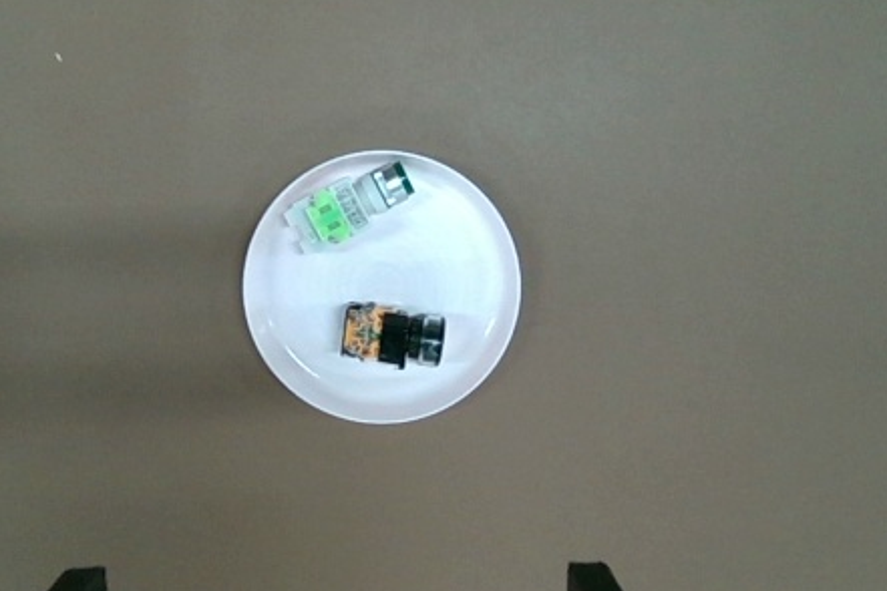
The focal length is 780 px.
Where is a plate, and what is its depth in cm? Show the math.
Location: (439, 254)
Edge pixels: (244, 287), (519, 287)
Size in pixels = 519 − 244 = 275 px
True size ≈ 18.4 cm
Depth = focal length × true size / size in pixels = 780 × 18.4 / 275 = 52.2 cm
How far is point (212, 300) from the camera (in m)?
0.54
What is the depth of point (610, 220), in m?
0.53
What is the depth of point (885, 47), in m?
0.51
